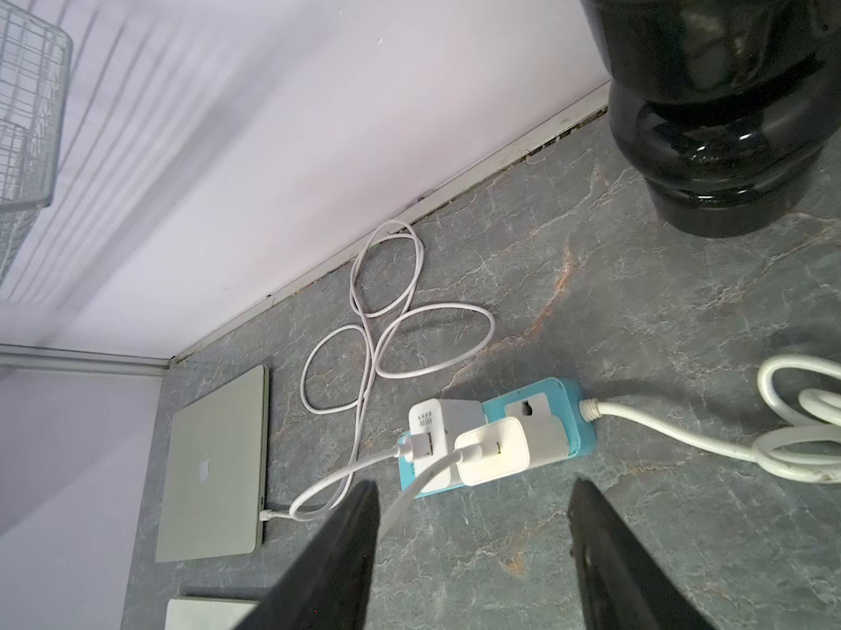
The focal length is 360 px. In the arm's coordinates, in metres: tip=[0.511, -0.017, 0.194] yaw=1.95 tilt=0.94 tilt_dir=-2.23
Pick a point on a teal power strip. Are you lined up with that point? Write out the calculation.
Teal power strip: at (562, 391)
Going straight down, the gripper lands at: (627, 459)
Offset right in the picture ≈ -0.028 m
Offset up in the picture ≈ 0.039 m
Picture right, in the arm's axes = (cos(yaw), sin(yaw)) = (cos(1.95), sin(1.95)) = (-0.370, 0.929)
Picture up, in the arm's axes = (-sin(yaw), cos(yaw)) = (-0.929, -0.370)
Move = offset right * picture right + offset up * picture up = -0.028 * (-0.370, 0.929) + 0.039 * (-0.929, -0.370) = (-0.026, -0.040) m
Target = tip + move = (0.511, -0.017) + (-0.026, -0.040) = (0.485, -0.057) m
Length of the move = sqrt((-0.026)^2 + (-0.040)^2) = 0.048 m
Lined up (within 0.02 m)? 0.048 >= 0.02, so no
